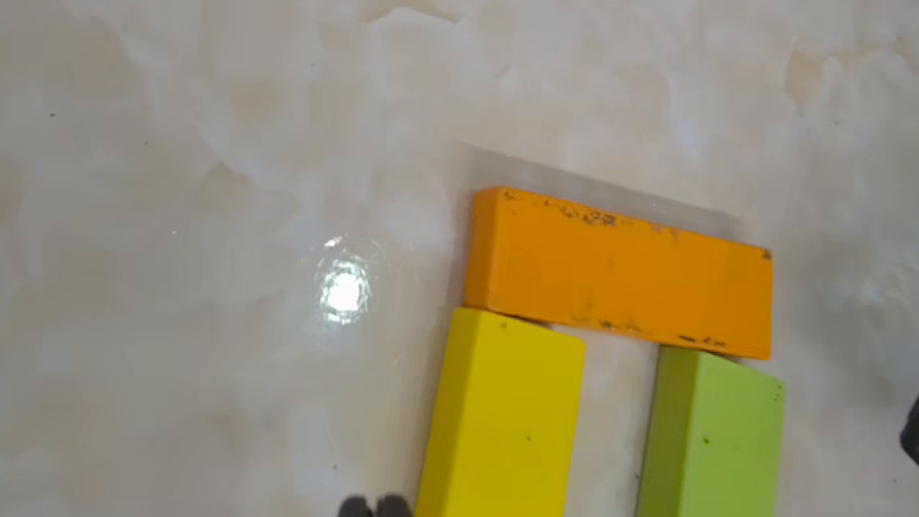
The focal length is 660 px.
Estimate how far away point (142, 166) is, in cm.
14.5
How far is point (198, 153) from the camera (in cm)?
14.9
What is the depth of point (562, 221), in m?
0.16
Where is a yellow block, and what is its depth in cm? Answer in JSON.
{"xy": [493, 487], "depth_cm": 14.5}
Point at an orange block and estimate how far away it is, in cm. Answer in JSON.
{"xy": [571, 263], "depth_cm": 16.0}
